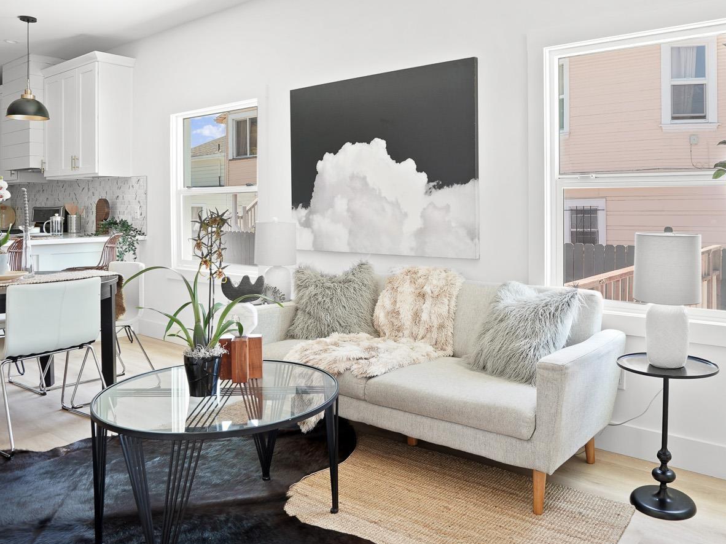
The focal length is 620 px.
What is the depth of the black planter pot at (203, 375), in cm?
230.2
